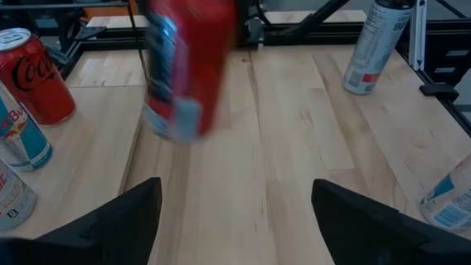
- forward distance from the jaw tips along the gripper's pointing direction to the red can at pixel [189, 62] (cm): 9
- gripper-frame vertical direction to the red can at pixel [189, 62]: up
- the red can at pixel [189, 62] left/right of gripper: left
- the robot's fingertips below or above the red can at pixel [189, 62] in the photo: below
